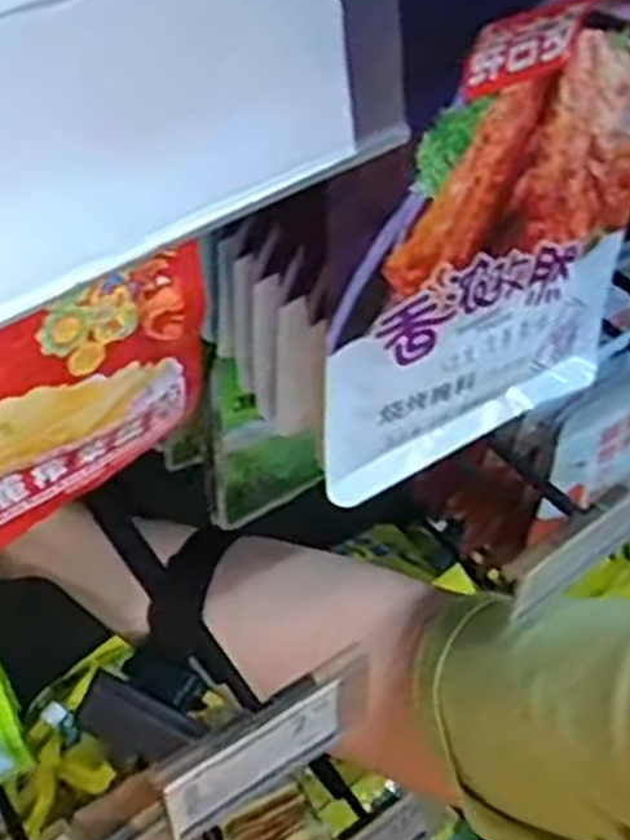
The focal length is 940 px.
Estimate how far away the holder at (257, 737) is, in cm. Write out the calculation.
Edge pixels: (161, 798), (358, 669)
True span ~ 7.7 cm
Span in the image = sqrt((358 - 161)**2 + (798 - 669)**2) = 235 px
Depth = focal length * true span / span in the image = 940 * 7.7 / 235 = 30.8 cm
